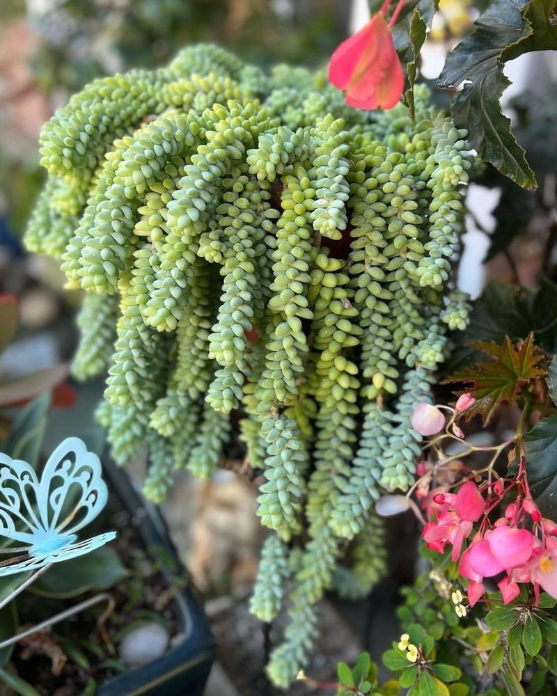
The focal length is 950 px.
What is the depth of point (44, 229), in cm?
58.6
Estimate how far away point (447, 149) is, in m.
0.497
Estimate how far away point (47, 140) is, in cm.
50.4
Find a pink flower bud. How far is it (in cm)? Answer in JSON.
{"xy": [510, 546], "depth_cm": 44.0}
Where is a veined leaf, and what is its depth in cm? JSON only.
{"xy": [502, 375], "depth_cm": 51.4}
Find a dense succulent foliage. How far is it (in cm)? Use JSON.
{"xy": [260, 294], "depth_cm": 49.1}
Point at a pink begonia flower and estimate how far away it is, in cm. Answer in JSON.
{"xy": [369, 67], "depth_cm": 45.4}
